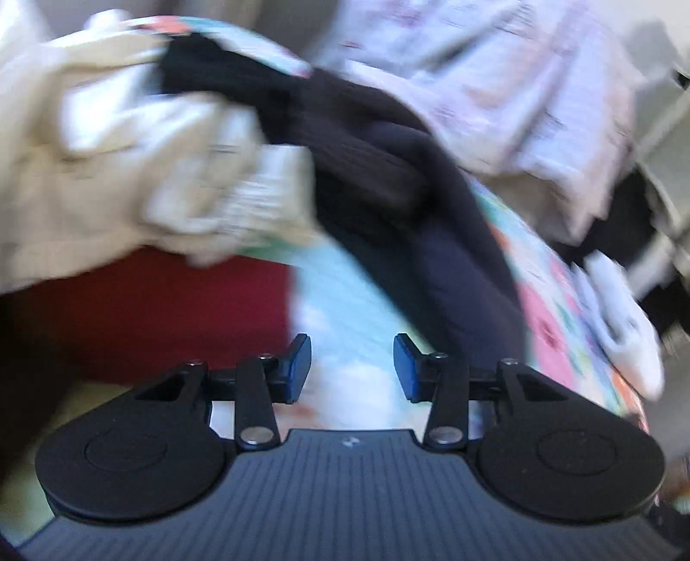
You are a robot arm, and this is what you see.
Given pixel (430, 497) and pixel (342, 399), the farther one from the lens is pixel (342, 399).
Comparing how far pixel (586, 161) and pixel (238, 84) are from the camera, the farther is pixel (586, 161).
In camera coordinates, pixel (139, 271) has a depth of 14.7 centimeters.
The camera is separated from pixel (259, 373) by 8.8 centimeters.
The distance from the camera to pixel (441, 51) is 52.8 centimeters.
